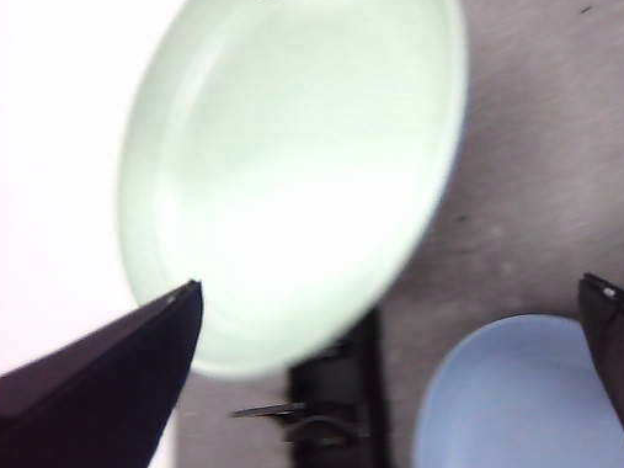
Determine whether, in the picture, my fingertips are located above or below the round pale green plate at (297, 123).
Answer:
below
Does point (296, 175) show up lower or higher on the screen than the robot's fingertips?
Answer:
higher
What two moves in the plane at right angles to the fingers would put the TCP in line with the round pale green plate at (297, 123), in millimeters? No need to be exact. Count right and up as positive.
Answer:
[-46, +3]
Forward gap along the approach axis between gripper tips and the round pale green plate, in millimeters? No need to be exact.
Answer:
150
